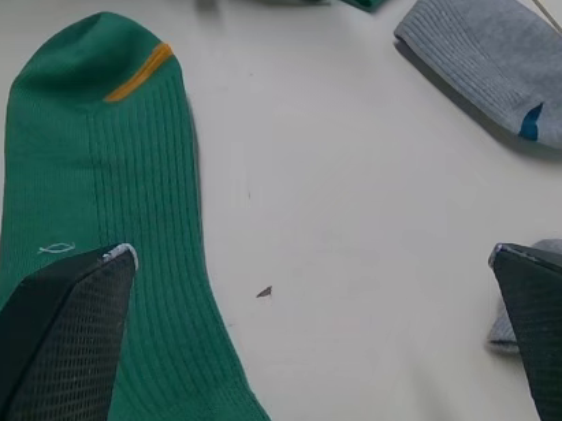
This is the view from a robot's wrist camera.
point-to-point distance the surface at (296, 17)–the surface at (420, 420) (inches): 8.7
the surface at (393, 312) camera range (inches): 8.1
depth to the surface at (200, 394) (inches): 7.0
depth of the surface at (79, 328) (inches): 3.0
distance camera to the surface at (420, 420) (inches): 7.2
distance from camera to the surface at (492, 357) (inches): 7.9
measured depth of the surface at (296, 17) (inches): 11.9
